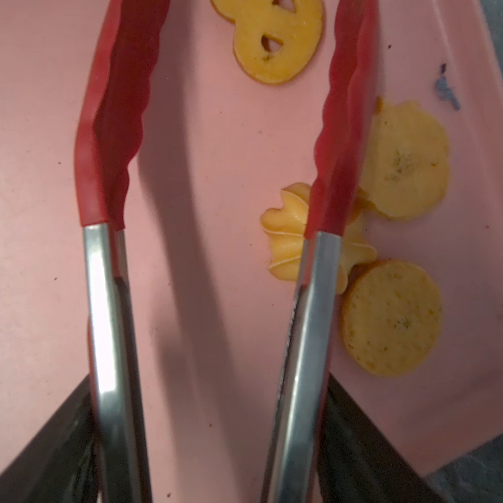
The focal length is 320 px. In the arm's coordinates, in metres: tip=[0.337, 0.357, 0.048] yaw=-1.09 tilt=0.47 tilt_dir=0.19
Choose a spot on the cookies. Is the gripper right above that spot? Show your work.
Cookies: at (266, 15)
Going straight down, the gripper lands at: (200, 350)
Offset right in the picture ≈ 0.023 m
Offset up in the picture ≈ 0.115 m
Picture right, in the arm's axes = (cos(yaw), sin(yaw)) = (cos(-1.09), sin(-1.09)) = (0.462, -0.887)
Picture up, in the arm's axes = (-sin(yaw), cos(yaw)) = (0.887, 0.462)
Move = offset right × picture right + offset up × picture up = 0.023 × (0.462, -0.887) + 0.115 × (0.887, 0.462) = (0.113, 0.033) m
Goal = tip + move = (0.337, 0.357) + (0.113, 0.033) = (0.450, 0.390) m
Distance to move = √(0.113² + 0.033²) = 0.118 m
Lined up (within 0.02 m)? 0.118 ≥ 0.02, so no
